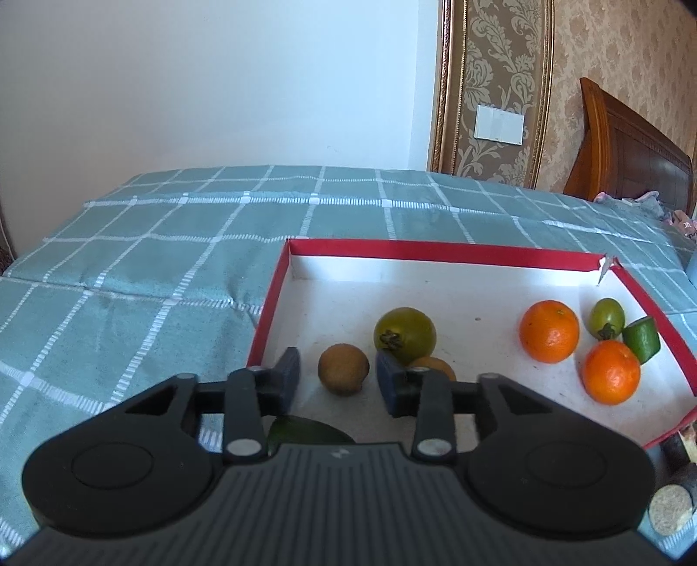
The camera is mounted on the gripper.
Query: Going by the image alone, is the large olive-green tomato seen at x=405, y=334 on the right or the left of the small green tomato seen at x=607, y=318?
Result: left
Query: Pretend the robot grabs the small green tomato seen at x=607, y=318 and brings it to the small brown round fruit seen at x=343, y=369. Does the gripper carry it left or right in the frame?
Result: left
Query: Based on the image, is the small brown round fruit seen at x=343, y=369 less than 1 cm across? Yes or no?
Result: no
